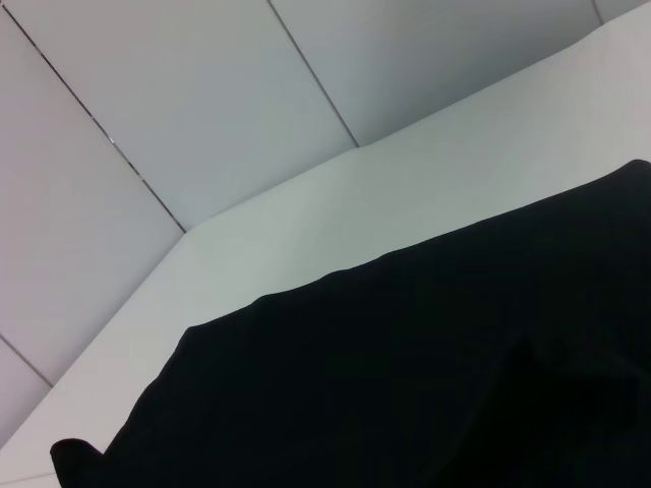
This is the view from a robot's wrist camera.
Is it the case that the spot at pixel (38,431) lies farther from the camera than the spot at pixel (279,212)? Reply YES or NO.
NO.
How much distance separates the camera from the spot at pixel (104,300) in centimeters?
102.7 cm.
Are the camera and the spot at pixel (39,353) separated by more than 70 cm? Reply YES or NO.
YES.
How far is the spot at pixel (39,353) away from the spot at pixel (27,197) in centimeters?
24.1 cm.
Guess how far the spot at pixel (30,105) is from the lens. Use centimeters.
100.4 cm.
